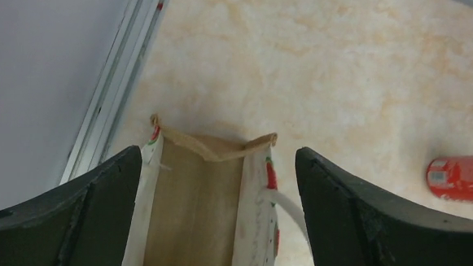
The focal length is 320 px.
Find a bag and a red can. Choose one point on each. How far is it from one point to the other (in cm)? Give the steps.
Bag: pixel (202, 247), depth ≈ 41.9 cm
Red can: pixel (448, 174), depth ≈ 42.7 cm
Gap across the image ≈ 34.8 cm
Depth gap = 42.7 − 41.9 = 0.8 cm
Total distance = √(gap across the image² + depth gap²) = √(34.8² + 0.8²) = 34.8 cm
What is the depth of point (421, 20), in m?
0.522
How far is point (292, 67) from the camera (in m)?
0.481
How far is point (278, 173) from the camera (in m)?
0.451
